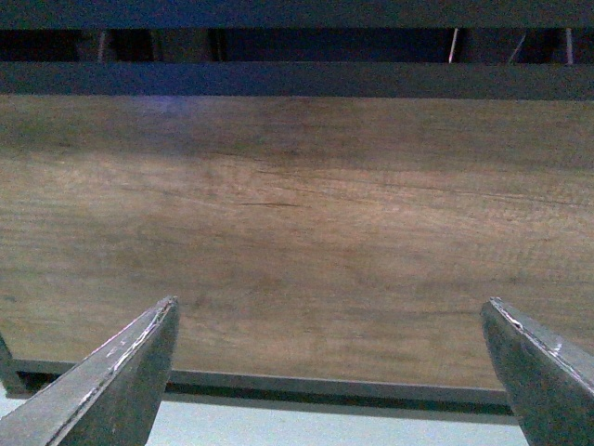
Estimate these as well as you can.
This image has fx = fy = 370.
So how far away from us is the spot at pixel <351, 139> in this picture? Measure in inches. 14.2 inches
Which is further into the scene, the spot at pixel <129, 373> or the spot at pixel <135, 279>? The spot at pixel <135, 279>
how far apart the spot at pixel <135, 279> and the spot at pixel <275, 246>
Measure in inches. 7.3 inches
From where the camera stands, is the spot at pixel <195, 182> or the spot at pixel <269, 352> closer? The spot at pixel <195, 182>
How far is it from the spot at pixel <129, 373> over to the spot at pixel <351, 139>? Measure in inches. 12.6 inches
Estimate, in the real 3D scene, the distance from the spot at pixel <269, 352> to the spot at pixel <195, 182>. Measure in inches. 10.6 inches
